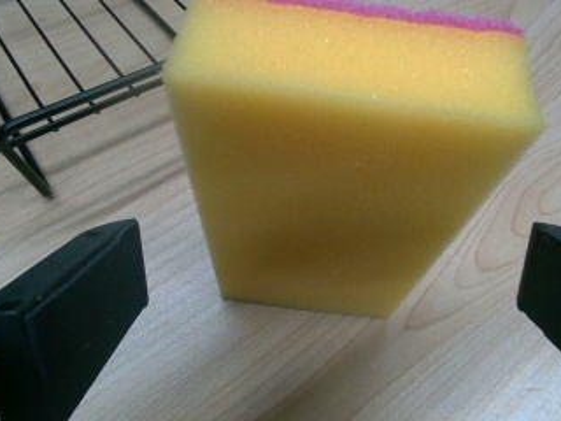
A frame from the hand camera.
Operator: Taking depth into account, what's the distance between the yellow sponge near (x=351, y=158) and the spot at (x=426, y=216)? Use inches. No need to be exact.
Robot: It comes to 1 inch.
Operator: Which one is less deep in the scene, the spot at (x=321, y=256) or the yellow sponge near (x=351, y=158)?
Robot: Looks like the yellow sponge near (x=351, y=158).
Operator: Work out how far the spot at (x=355, y=356) is from the camera's viewpoint. Use inches. No need to be exact.
Robot: 6 inches, roughly.
Operator: the camera and the spot at (x=507, y=37) more than 5 inches apart?
Robot: no
Operator: Depth reading at the spot at (x=426, y=216)? Use inches. No need to be exact.
Robot: It's 4 inches away.
Operator: Which is closer to the camera if you compare the spot at (x=432, y=121) and the spot at (x=367, y=230)?
Robot: The spot at (x=432, y=121) is in front.
Operator: If I'm looking through this camera, how far away is the spot at (x=500, y=328)? Use inches. No need to be exact.
Robot: Somewhere near 6 inches.
